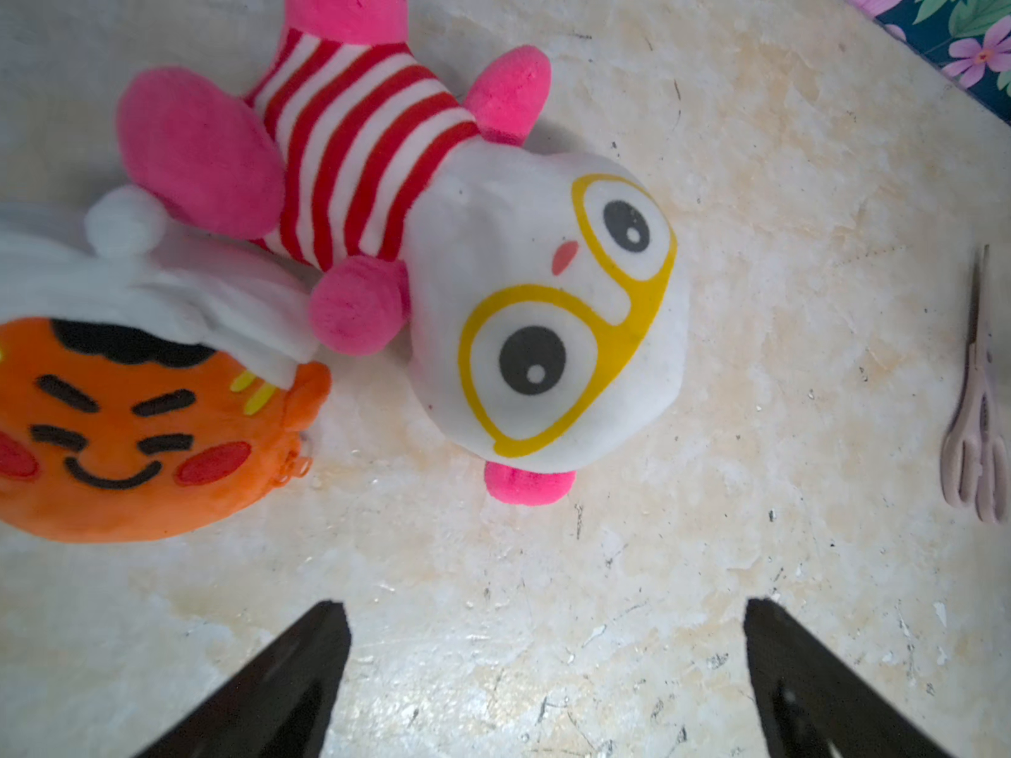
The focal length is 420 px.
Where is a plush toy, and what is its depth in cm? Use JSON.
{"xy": [491, 243], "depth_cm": 13.2}
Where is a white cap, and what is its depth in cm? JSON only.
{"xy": [112, 264], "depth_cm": 10.7}
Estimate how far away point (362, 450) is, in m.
0.187
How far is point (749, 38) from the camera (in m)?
0.284
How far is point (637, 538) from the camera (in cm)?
23.0
